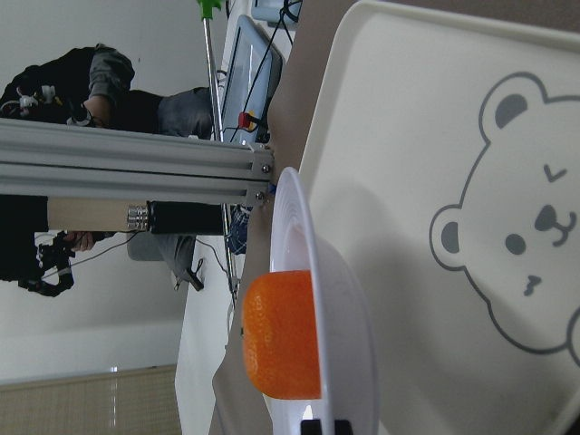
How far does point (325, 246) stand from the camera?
202 mm

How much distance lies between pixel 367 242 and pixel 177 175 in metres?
0.225

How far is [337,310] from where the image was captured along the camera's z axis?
0.554 ft

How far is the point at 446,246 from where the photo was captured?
0.231 m

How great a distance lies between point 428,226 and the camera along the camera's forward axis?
244 millimetres

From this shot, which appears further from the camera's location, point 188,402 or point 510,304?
point 188,402

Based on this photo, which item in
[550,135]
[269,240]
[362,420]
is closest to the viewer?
[362,420]

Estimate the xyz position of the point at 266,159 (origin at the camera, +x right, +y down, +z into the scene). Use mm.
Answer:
(-26, -61, 453)

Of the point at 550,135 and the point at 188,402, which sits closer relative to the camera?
the point at 550,135

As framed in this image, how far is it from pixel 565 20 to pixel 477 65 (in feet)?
0.147

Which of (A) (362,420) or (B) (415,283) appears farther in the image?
(B) (415,283)

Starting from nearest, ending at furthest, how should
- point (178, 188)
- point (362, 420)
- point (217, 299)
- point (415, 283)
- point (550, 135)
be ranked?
1. point (362, 420)
2. point (550, 135)
3. point (415, 283)
4. point (178, 188)
5. point (217, 299)

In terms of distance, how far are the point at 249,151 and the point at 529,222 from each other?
31.1cm

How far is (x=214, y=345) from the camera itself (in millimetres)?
1062

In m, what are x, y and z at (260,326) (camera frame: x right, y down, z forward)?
(-0.014, 0.049, 0.187)

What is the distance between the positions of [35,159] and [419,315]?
34.3 centimetres

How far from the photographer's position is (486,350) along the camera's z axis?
0.671 feet

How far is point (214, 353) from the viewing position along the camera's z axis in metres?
1.059

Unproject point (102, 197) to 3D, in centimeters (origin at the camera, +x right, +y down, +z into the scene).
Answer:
(-18.4, -1.9, 40.9)

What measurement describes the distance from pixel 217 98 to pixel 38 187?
0.553 metres

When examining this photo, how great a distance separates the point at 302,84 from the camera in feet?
1.325

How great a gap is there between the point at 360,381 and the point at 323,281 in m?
0.041

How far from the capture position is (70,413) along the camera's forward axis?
1.969m
